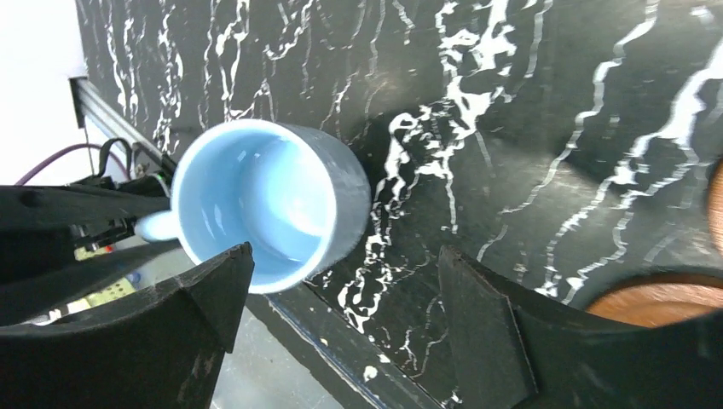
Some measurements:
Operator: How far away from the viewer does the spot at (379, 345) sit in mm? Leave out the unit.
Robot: 351
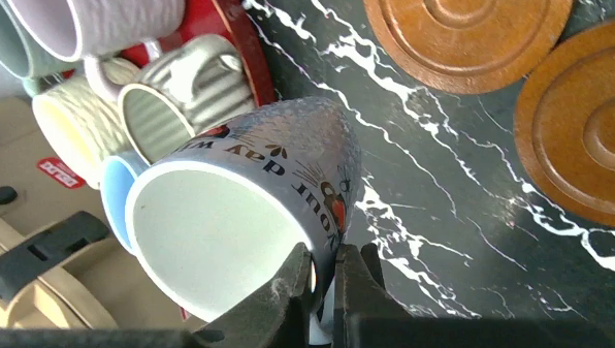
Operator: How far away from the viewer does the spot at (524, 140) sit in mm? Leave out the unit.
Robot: 235
